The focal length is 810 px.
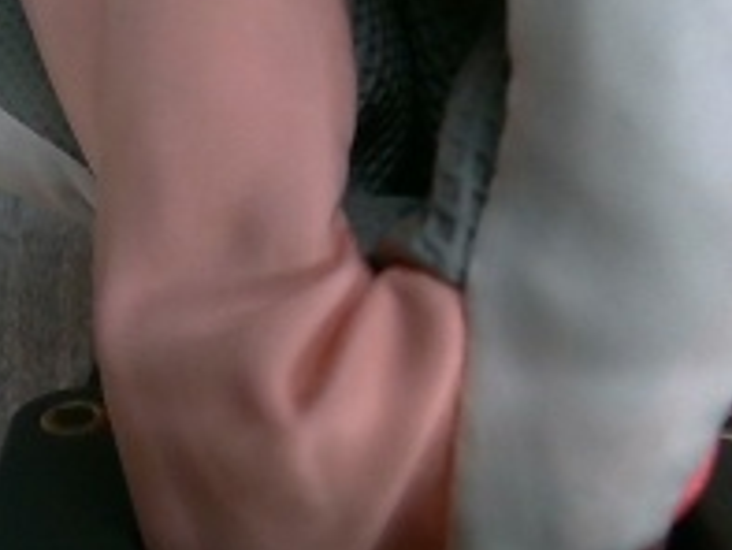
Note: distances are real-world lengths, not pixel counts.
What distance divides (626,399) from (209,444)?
0.031 metres

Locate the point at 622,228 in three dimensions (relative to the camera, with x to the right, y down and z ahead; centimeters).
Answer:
(1.7, -0.3, 5.8)

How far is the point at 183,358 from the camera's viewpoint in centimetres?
5.9

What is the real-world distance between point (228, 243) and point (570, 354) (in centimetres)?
2.6

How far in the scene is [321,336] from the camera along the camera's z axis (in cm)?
6.0

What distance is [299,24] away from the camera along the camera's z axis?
2.35 inches

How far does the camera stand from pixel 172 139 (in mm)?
58

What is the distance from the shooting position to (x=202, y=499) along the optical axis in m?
0.061

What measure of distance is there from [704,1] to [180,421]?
4.6cm

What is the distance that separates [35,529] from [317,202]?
0.116ft

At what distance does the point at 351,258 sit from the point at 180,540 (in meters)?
0.026

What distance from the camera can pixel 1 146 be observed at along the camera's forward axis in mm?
81

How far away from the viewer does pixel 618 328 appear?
60 millimetres

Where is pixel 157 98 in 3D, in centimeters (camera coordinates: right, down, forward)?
(-1.6, -1.3, 5.8)

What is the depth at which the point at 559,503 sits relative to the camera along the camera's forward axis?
64 mm

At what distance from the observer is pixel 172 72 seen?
0.058 m

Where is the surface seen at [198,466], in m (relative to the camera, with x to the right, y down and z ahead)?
(-0.013, 0.014, 0.061)
